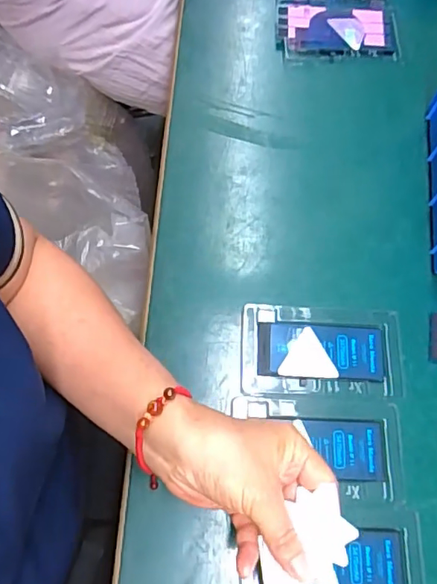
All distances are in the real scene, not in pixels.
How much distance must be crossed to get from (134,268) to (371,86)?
0.367 meters

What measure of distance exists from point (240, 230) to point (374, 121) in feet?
0.574

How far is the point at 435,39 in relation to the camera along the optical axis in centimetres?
52.8

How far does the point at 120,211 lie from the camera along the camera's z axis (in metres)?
0.737

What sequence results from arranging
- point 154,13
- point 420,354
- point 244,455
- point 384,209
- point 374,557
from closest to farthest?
point 244,455 → point 374,557 → point 420,354 → point 384,209 → point 154,13

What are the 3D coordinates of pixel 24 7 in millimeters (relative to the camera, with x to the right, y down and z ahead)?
(-279, -407, 717)

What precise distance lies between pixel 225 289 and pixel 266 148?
0.152 m

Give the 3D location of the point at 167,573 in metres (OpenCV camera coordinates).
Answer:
(-0.037, 0.202, 0.369)

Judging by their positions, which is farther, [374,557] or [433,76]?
[433,76]

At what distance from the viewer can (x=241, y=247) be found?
0.449 m

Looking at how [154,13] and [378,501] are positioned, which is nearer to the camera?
[378,501]

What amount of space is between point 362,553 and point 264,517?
110mm

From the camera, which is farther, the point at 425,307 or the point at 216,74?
the point at 216,74

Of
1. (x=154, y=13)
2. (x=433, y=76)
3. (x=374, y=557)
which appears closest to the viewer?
(x=374, y=557)

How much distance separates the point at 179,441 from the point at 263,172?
26.9 centimetres

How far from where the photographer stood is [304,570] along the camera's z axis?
30.7cm

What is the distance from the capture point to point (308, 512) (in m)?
0.328

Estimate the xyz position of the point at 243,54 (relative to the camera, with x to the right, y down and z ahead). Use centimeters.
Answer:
(2.5, -24.2, 51.5)

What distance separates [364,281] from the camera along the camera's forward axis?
44.1 cm

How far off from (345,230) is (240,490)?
0.251 meters

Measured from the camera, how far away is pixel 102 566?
510mm

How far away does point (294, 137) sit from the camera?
49.2cm

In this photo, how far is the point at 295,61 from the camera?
518 millimetres
